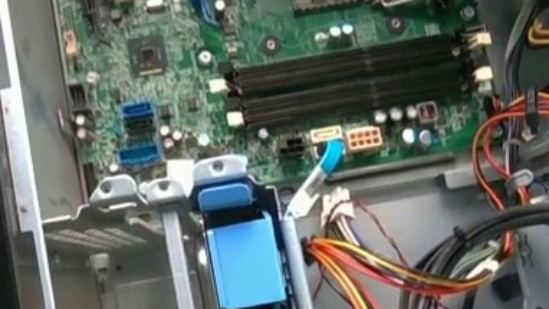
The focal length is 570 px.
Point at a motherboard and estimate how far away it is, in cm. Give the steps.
Location: (227, 29)
Endpoints: (59, 27), (477, 27)
Apparent size = 477 − 59 = 418 px
Physical size ≈ 24.5 cm
Distance = focal length × physical size ÷ apparent size = 570 × 24.5 ÷ 418 = 33.4 cm
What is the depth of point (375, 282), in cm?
32.6
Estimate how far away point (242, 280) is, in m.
0.179
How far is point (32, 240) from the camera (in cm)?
17.0
